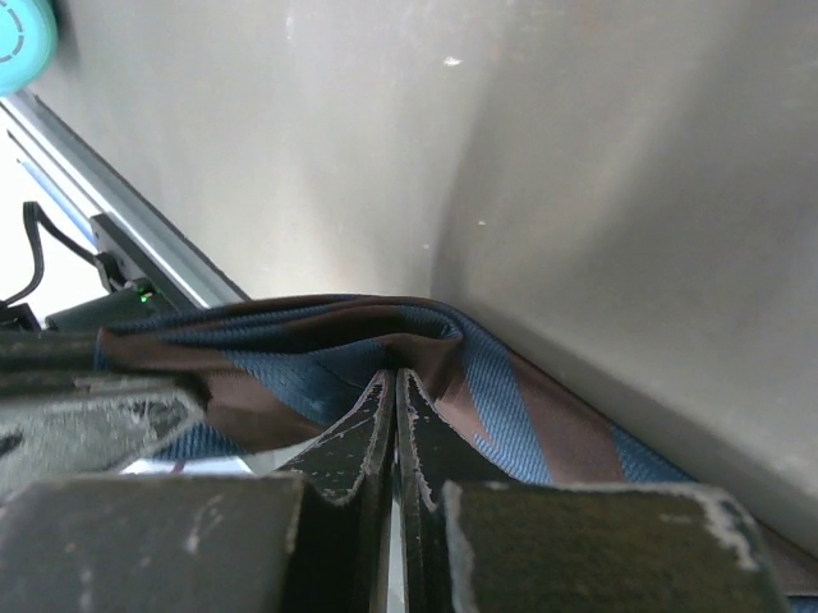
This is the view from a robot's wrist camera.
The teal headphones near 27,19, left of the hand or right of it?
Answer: Left.
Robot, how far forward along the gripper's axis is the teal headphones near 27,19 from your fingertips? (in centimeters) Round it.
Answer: 20 cm.
